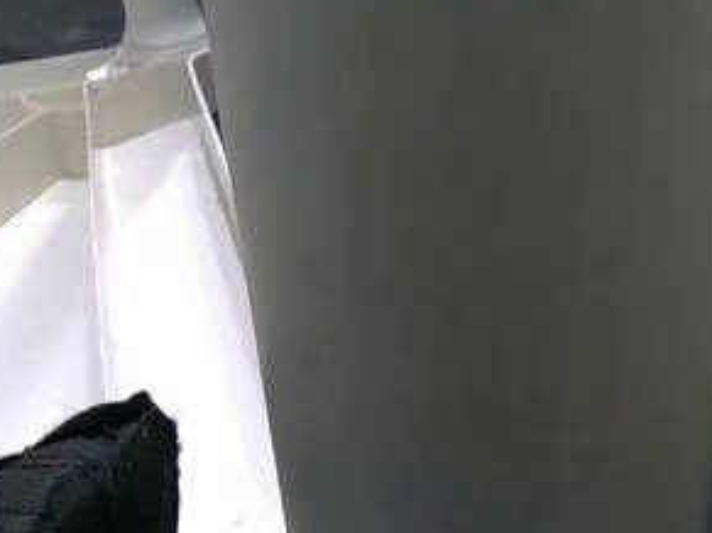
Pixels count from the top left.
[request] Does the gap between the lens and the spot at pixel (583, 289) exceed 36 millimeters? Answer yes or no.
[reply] yes
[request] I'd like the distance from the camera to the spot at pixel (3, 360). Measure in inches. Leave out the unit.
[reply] 12.9
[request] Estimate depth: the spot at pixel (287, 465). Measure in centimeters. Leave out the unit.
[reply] 8.4
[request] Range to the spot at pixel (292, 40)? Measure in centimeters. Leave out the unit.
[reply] 6.4
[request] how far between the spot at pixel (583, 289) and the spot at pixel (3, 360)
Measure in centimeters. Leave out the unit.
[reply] 29.3
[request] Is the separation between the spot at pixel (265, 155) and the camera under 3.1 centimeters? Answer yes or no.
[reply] no
